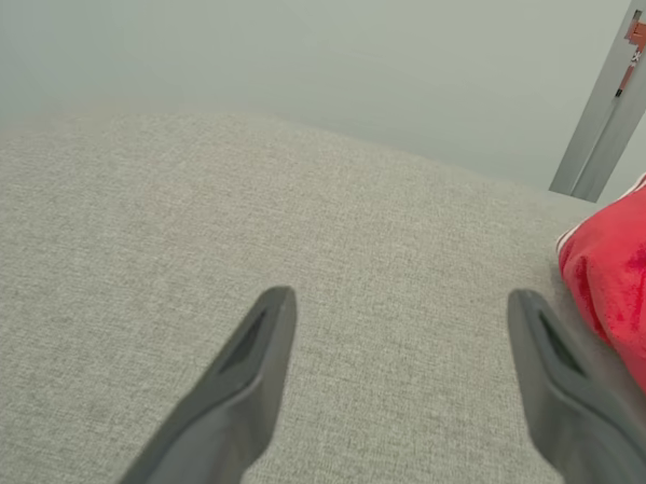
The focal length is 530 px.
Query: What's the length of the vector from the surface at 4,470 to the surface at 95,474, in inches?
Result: 1.2 in
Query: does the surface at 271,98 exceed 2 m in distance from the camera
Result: No
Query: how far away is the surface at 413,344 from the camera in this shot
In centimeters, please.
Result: 25.0 cm
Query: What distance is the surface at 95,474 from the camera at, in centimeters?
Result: 18.6 cm
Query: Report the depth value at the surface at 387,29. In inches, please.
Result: 27.7 in
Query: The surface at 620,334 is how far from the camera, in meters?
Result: 0.226 m
